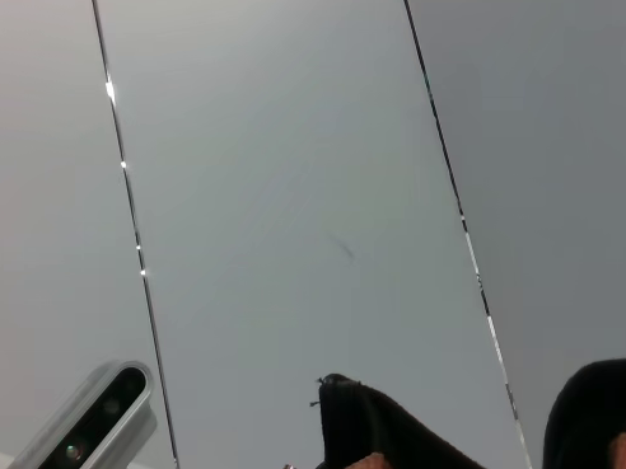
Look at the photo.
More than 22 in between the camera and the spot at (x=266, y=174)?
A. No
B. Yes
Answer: B.
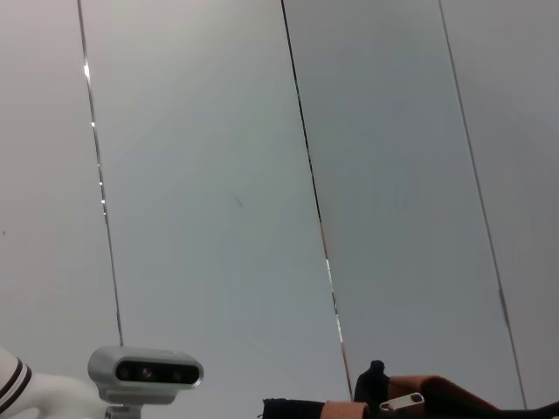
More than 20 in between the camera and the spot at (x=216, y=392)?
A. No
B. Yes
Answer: B.
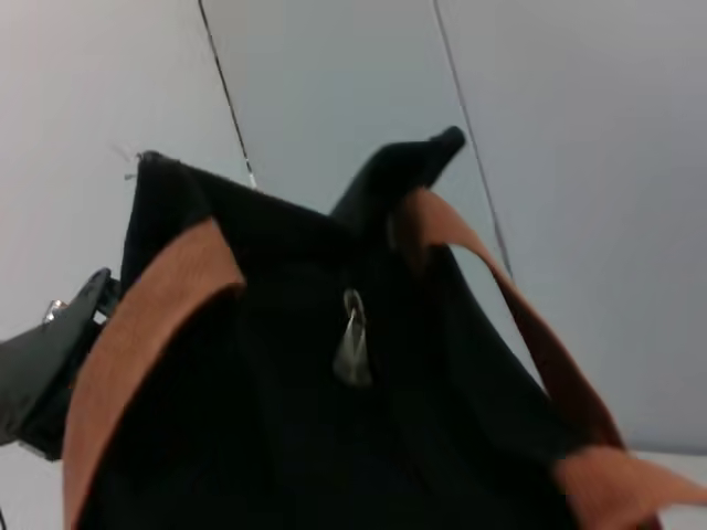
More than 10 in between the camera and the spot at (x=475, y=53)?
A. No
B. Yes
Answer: B.
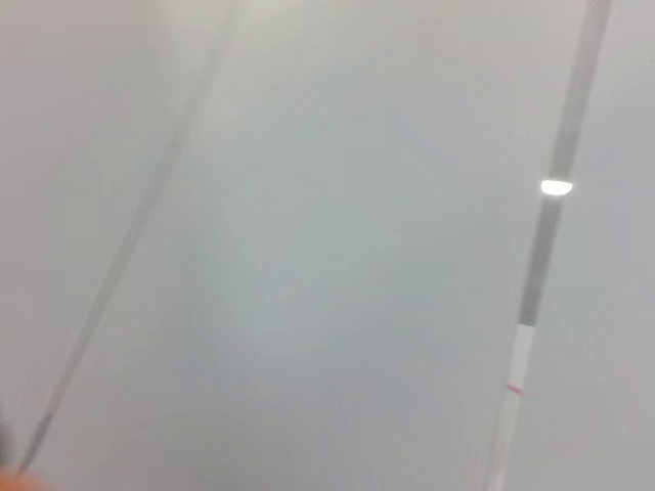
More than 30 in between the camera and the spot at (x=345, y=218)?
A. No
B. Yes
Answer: A.
